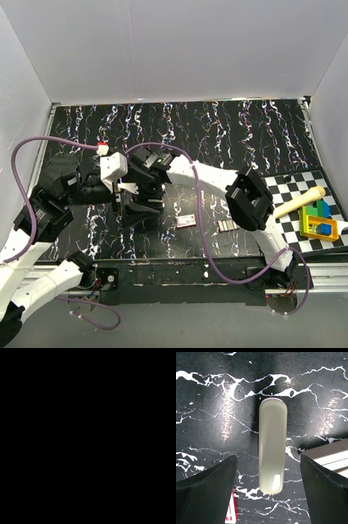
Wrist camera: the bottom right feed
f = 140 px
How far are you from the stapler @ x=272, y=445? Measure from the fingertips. 0.6 in
